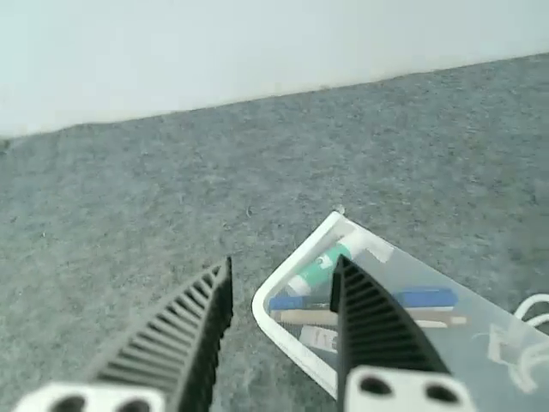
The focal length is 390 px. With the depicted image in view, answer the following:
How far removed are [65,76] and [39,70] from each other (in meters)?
0.03

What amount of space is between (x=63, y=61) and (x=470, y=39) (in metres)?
0.46

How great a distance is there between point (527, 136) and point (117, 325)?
0.39 meters

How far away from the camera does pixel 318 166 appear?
353 millimetres

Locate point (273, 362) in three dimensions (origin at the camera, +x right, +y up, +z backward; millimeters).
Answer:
(0, -105, -266)

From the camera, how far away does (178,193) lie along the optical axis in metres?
0.35

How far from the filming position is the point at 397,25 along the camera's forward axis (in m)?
0.46

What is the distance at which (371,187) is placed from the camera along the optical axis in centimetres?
33.9

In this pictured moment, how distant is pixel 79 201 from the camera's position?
34.7 cm

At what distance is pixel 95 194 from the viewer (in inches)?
13.80

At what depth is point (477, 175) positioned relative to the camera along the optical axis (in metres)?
0.34

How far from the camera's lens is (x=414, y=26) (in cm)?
46.3

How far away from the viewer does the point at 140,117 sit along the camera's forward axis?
1.311 feet

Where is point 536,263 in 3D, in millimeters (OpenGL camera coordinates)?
(203, -41, -299)

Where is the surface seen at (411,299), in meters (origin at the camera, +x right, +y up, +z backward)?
(0.098, -0.063, -0.275)

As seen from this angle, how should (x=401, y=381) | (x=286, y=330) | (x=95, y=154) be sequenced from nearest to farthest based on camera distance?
(x=401, y=381) → (x=286, y=330) → (x=95, y=154)

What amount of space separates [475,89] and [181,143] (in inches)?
11.94

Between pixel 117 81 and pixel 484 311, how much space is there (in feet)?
1.38

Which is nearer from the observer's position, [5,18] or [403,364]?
[403,364]

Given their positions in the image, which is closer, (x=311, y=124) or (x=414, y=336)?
(x=414, y=336)

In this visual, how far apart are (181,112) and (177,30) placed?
0.320 ft

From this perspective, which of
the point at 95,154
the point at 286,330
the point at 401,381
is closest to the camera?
the point at 401,381
